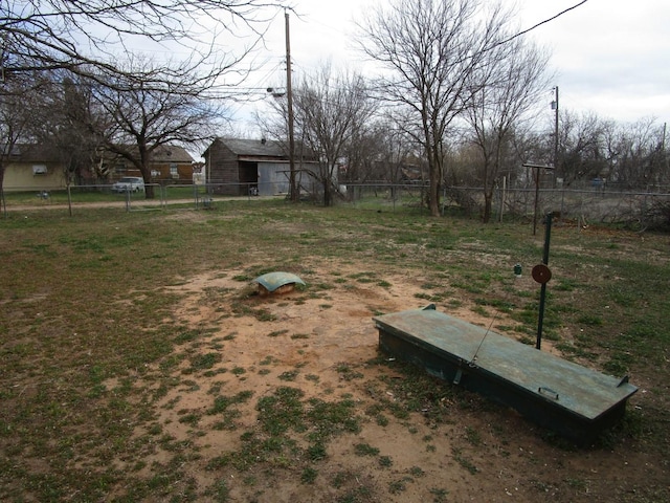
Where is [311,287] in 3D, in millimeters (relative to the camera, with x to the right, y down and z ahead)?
(-363, 556, 6695)

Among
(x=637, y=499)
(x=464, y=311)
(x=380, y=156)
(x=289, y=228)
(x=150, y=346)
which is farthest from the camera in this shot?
(x=380, y=156)

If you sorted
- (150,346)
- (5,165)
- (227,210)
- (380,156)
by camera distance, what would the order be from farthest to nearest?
(380,156) → (5,165) → (227,210) → (150,346)

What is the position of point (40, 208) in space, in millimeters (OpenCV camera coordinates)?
(-13466, -1985, 19859)

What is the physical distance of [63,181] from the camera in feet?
127

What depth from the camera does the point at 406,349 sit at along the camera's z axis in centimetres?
393

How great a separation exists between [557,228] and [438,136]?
5633mm

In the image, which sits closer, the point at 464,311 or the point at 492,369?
the point at 492,369

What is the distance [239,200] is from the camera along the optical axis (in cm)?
2531

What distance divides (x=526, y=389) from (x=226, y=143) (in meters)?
33.2

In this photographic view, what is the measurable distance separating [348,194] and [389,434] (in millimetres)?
20586

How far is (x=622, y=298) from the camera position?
628 cm

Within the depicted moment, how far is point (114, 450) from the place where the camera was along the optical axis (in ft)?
9.25

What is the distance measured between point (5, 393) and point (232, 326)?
217cm

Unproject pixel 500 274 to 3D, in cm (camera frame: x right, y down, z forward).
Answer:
(296, 40, 776)

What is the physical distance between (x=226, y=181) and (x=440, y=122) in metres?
20.5

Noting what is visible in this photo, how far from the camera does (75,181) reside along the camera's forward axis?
3703 cm

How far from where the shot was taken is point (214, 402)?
3.40m

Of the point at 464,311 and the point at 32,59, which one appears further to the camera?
the point at 464,311

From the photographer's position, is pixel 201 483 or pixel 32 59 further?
pixel 32 59

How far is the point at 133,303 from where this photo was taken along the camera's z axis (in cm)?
602

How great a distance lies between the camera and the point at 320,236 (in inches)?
484

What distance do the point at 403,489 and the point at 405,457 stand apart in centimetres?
29
